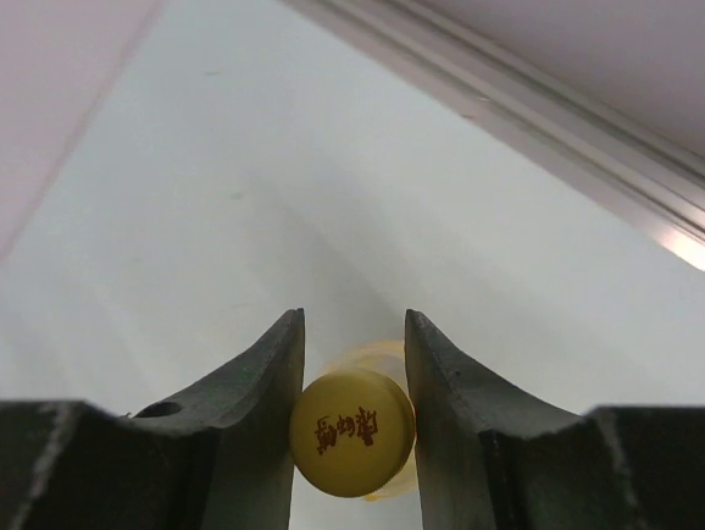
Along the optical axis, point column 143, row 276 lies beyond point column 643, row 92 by 176 mm.
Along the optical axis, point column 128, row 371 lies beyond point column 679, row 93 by 191 mm.
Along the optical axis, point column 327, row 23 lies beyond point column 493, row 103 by 66 mm.
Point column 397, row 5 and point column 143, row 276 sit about 360 mm from each other.
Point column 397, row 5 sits 430 mm from the camera.
